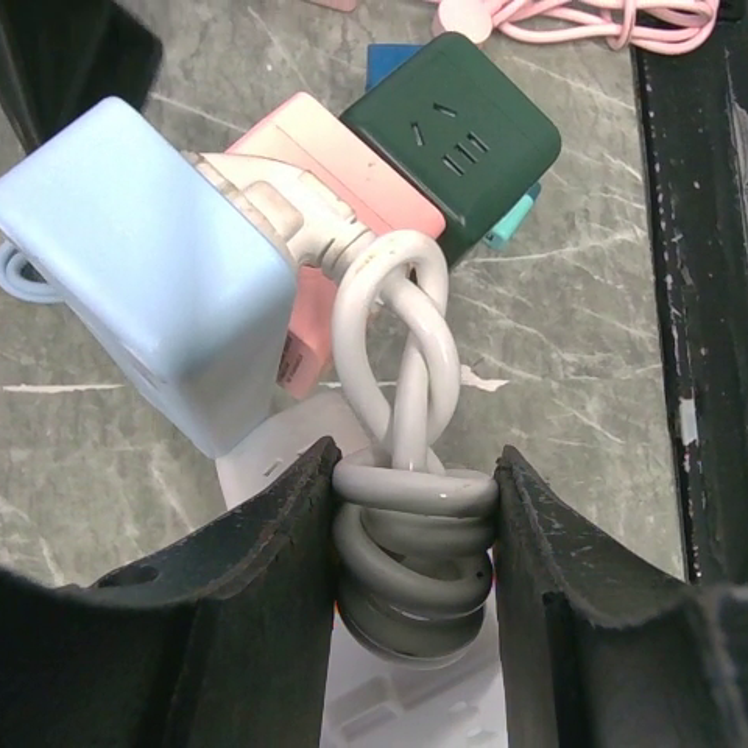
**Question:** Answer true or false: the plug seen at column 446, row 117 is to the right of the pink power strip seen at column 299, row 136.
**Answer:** true

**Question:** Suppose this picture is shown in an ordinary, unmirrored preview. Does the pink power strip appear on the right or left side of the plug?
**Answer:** left

